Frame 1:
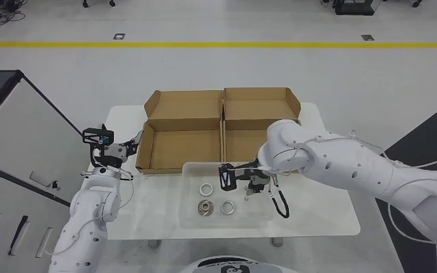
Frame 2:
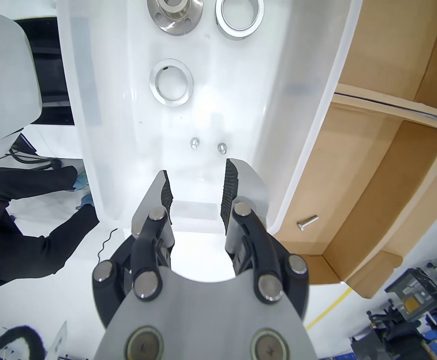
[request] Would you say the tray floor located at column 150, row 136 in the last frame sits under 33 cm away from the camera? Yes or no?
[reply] Yes
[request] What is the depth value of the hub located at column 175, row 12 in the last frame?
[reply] 14.9 cm
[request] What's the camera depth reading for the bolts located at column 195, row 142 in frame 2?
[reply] 22.8 cm
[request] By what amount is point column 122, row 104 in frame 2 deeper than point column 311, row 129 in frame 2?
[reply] 7.4 cm
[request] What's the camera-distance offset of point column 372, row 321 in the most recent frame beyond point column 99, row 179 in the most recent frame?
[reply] 216.1 cm
